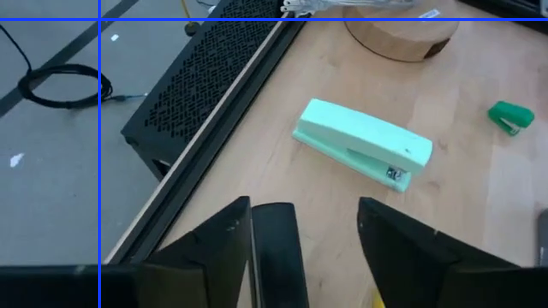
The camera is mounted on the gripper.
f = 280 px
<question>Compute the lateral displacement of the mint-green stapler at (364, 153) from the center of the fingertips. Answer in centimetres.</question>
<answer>right by 6.6 centimetres</answer>
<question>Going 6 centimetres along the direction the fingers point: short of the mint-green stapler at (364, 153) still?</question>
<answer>yes</answer>
